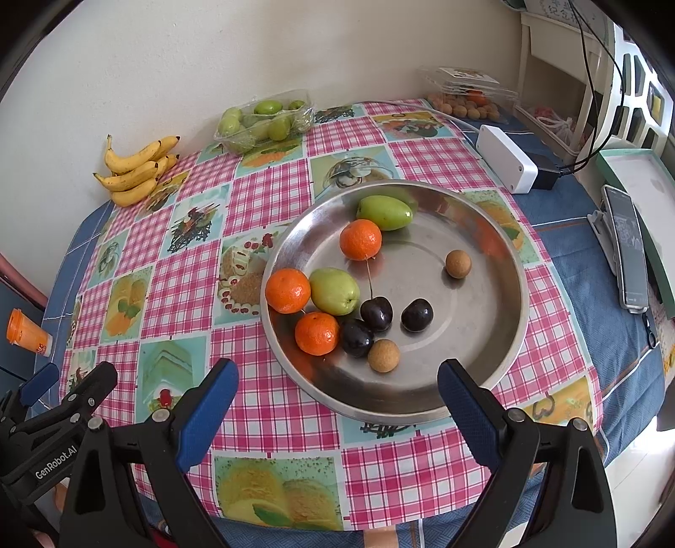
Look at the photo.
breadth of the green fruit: 4.0 centimetres
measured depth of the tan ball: 19.2 centimetres
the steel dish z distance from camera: 17.8 centimetres
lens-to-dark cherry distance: 19.7 centimetres
